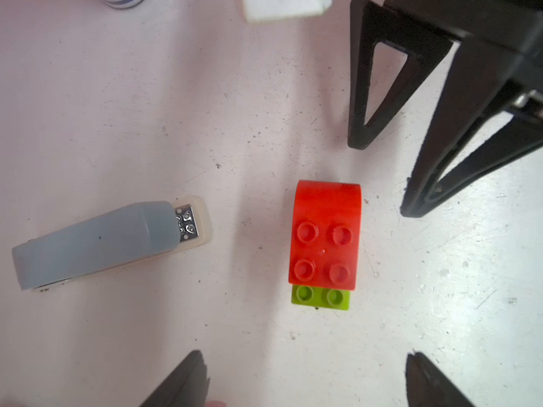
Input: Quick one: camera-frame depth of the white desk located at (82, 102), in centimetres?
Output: 25.0 centimetres
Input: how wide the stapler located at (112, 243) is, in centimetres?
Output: 3.3 centimetres
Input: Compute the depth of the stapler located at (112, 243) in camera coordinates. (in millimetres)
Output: 178 millimetres
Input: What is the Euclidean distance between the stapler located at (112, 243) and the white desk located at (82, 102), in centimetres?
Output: 15.8 centimetres
